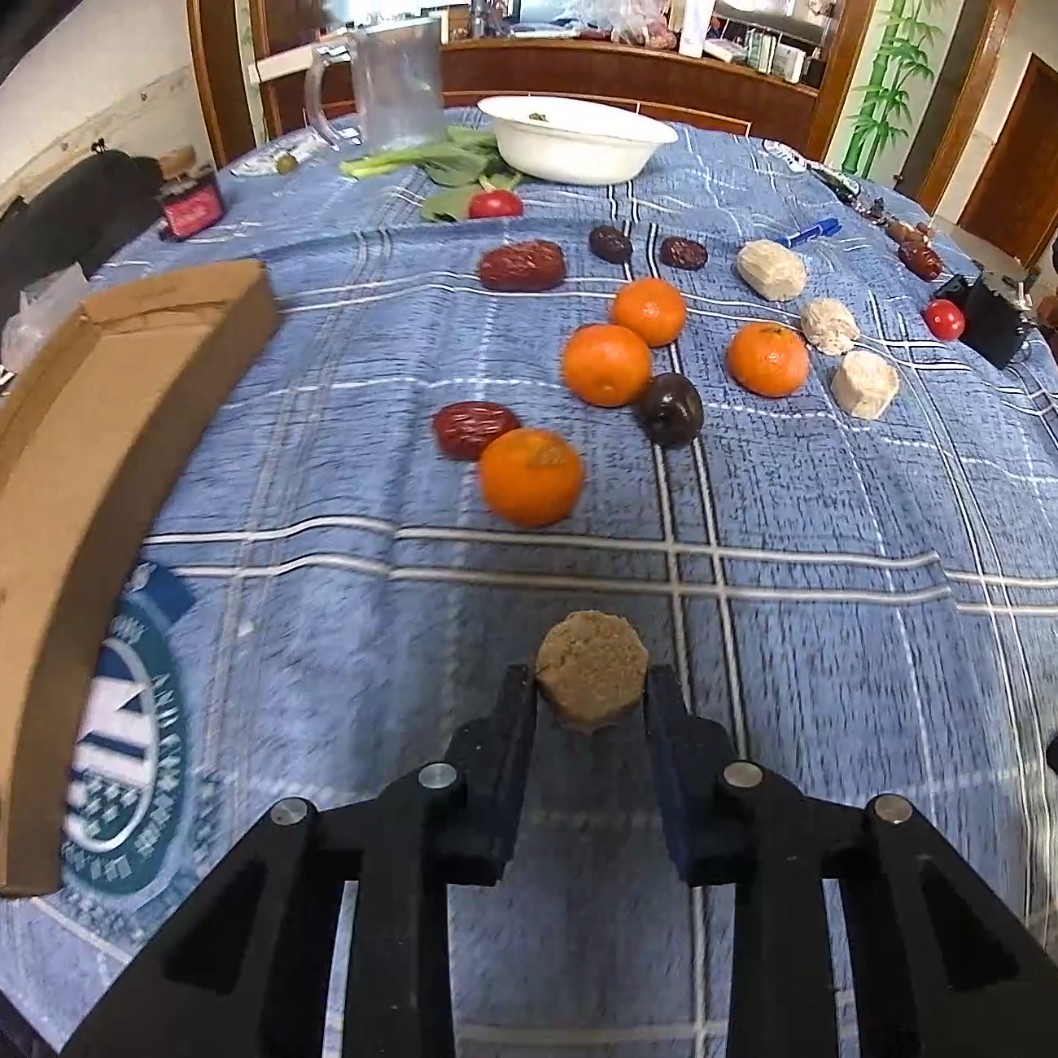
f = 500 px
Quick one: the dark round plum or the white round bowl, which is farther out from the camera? The white round bowl is farther.
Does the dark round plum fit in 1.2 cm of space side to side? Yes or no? No
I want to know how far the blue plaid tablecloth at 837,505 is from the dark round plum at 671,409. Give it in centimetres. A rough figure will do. Approximately 8 cm.
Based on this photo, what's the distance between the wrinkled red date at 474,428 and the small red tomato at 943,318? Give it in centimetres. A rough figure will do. My estimate is 31 cm.
